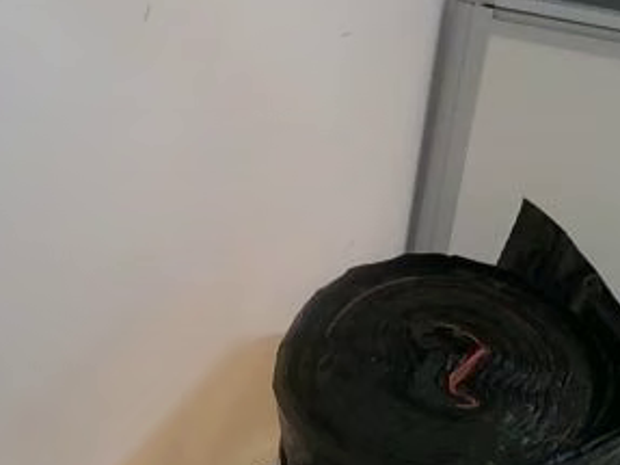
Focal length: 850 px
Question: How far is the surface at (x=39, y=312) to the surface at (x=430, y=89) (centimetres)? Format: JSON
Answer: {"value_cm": 61.9}

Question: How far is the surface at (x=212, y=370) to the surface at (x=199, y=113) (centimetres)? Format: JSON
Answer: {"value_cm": 15.7}

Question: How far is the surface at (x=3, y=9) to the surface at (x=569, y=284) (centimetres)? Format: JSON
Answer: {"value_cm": 18.8}

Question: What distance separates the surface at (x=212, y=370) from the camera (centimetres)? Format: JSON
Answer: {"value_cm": 47.9}

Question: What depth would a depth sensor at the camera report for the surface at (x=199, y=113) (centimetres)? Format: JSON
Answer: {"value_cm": 39.1}

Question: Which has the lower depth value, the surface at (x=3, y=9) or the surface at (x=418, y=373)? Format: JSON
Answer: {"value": "surface at (x=418, y=373)"}

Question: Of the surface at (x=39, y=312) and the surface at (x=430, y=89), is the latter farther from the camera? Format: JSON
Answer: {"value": true}

